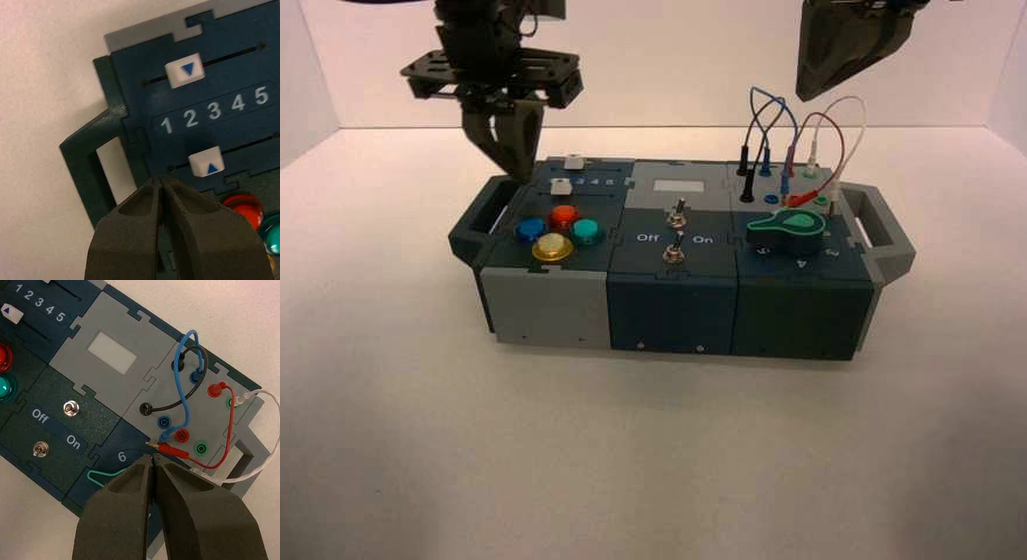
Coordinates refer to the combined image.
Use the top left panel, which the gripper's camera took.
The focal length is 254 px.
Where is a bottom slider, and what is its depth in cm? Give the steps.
Position in the image: (206, 161)
Endpoints: (191, 168), (222, 157)
Span in pixels = √((222 − 191)² + (168 − 157)²) = 33 px
True span ≈ 1.9 cm
Distance = focal length × true span / span in pixels = 254 × 1.9 / 33 = 14.6 cm
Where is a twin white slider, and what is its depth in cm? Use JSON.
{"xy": [184, 70], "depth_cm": 13.0}
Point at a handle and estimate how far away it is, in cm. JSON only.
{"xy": [84, 157], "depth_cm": 15.5}
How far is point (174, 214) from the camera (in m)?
0.106
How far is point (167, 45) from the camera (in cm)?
14.0
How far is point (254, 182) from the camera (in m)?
0.165
